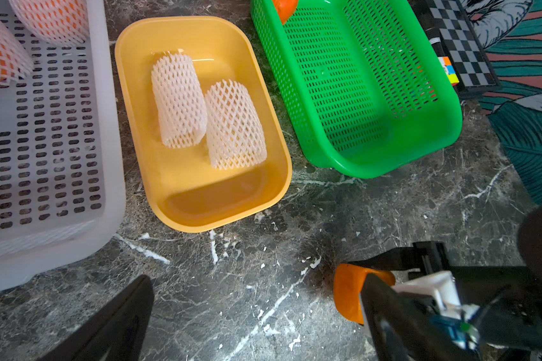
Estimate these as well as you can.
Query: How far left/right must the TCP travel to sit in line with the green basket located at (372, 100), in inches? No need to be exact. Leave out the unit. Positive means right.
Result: +9
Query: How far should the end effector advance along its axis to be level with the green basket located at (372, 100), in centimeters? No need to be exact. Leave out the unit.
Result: 36
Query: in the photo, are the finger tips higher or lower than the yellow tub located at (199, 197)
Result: lower
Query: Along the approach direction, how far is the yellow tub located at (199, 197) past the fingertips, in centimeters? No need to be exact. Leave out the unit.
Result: 17
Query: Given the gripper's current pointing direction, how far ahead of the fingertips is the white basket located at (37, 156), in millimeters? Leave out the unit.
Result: 163
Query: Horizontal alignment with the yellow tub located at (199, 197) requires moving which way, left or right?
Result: left
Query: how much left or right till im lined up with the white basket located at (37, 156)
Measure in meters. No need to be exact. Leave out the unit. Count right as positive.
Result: -0.25
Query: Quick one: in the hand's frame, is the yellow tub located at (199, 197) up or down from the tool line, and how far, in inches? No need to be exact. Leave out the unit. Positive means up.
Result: -3
